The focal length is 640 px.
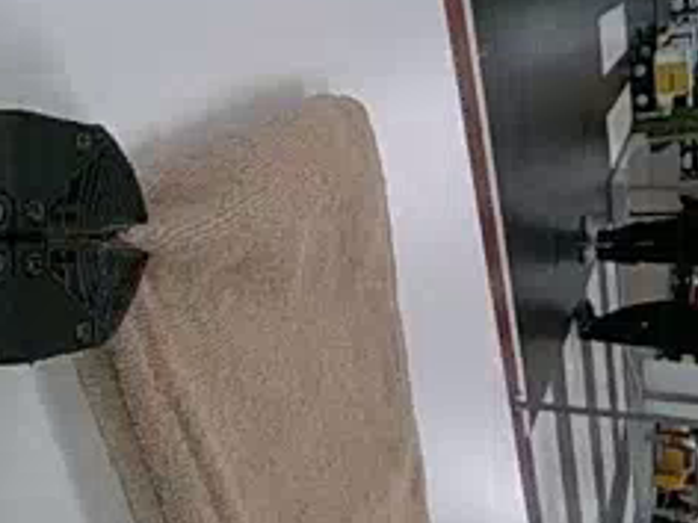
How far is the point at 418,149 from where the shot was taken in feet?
1.433

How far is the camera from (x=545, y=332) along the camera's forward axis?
397.7 centimetres

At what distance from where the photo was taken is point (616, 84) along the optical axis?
22.322 ft

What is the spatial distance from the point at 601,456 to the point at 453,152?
5.773 metres

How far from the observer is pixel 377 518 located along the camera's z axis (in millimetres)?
381

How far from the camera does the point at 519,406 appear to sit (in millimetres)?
3371

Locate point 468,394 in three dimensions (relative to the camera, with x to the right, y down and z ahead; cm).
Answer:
(9.6, 10.6, 51.5)

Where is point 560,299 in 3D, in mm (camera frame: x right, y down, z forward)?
(1448, 262, 4368)

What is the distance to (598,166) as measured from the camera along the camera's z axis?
5.793 meters

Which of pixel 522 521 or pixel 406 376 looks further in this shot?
pixel 522 521

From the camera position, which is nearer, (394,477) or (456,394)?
(394,477)

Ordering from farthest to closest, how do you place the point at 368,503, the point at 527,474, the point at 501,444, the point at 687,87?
the point at 687,87
the point at 527,474
the point at 501,444
the point at 368,503

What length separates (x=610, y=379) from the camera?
19.139 feet

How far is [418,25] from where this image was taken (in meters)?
0.440

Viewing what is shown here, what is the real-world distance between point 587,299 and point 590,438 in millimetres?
1105

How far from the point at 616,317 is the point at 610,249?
0.572 meters

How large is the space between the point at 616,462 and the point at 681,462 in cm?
196.7

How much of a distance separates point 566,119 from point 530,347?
1.904 m

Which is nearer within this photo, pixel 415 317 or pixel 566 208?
pixel 415 317

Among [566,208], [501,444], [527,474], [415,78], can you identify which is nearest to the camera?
[415,78]

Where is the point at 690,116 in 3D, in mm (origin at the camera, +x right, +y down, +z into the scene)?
(4224, -1793, 7735)

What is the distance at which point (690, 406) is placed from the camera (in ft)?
22.297

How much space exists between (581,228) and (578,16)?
174.2 centimetres
